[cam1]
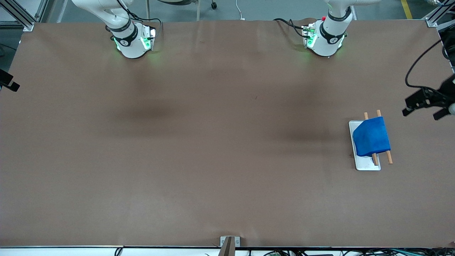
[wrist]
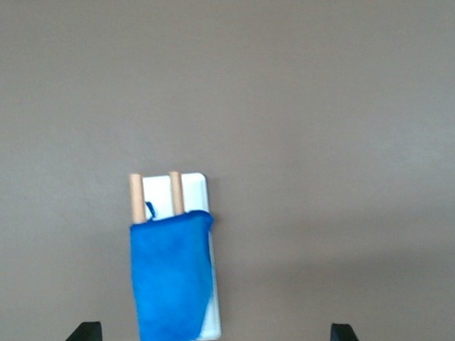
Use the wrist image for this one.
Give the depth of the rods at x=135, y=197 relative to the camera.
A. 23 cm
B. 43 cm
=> B. 43 cm
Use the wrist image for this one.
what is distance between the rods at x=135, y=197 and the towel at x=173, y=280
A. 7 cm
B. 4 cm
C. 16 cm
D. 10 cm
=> D. 10 cm
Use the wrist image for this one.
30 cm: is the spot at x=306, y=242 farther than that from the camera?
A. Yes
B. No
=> A. Yes
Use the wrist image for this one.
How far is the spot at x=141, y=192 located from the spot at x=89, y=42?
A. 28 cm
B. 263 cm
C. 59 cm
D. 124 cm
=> A. 28 cm
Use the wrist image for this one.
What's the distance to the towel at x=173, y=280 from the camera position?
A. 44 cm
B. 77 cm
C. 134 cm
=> A. 44 cm
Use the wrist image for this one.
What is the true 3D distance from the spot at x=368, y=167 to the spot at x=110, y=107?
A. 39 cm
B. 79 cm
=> A. 39 cm
